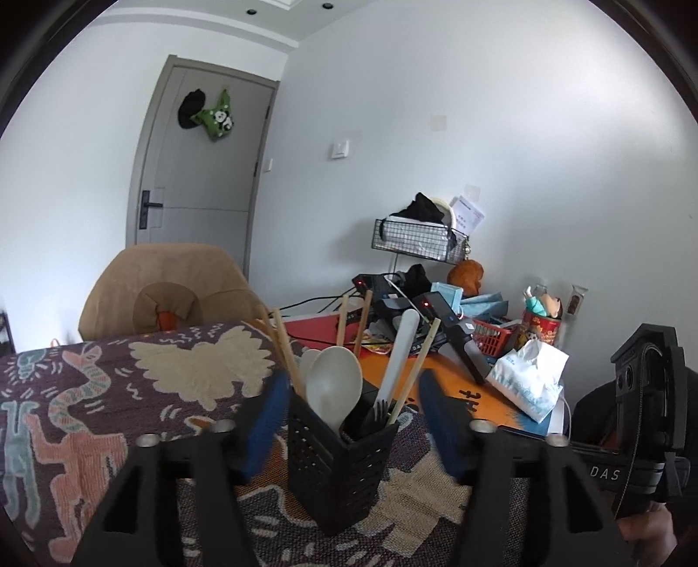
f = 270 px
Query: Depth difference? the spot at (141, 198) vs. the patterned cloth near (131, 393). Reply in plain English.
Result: The spot at (141, 198) is farther by 841 millimetres.
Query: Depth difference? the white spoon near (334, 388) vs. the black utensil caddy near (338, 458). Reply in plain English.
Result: The white spoon near (334, 388) is farther by 28 millimetres.
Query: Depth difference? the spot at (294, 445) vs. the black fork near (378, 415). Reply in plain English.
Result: The spot at (294, 445) is farther by 28 millimetres.
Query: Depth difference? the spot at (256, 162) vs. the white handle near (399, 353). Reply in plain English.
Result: The spot at (256, 162) is farther by 1399 millimetres.
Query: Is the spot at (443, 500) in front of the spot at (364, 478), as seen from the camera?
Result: no
